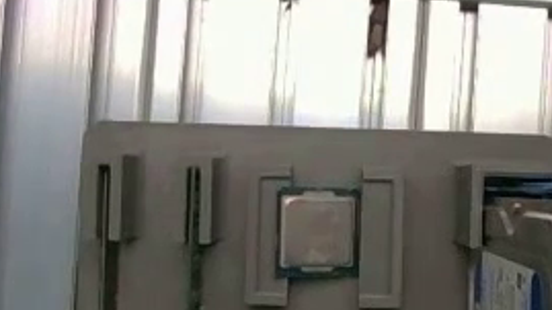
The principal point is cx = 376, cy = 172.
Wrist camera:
<question>If the camera's axes are x right, y down, z forward, what are the coordinates of the processor chip relative to the camera, in m?</question>
<answer>(-0.024, 0.024, 0.341)</answer>
